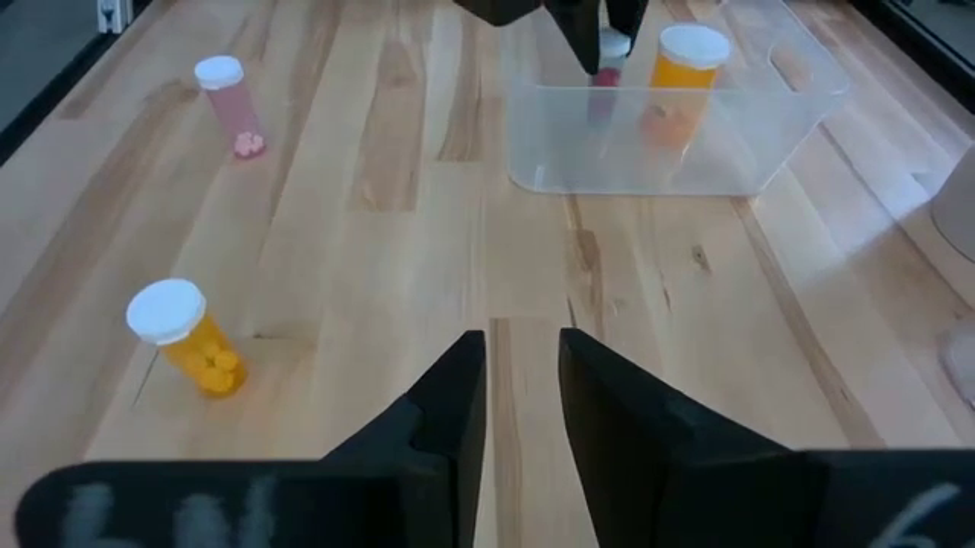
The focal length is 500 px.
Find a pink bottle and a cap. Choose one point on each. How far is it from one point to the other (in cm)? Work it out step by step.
Pink bottle: at (218, 70), depth ≈ 29.5 cm
Cap: at (695, 46), depth ≈ 31.1 cm
Gap in the image plane ≈ 29.4 cm
Depth gap = 31.1 - 29.5 = 1.6 cm
Total distance = √(gap in the image plane² + depth gap²) = √(29.4² + 1.6²) = 29.4 cm
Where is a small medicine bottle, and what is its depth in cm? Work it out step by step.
Position in the image: (171, 321)
Edge pixels: (168, 360), (210, 318)
Span in pixels = √((210 - 168)² + (360 - 318)²) = 59 px
Real span ≈ 2.3 cm
Distance = focal length × real span / span in pixels = 500 × 2.3 / 59 = 19.5 cm
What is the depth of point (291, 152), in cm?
34.1
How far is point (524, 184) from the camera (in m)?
0.323
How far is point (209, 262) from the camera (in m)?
0.279
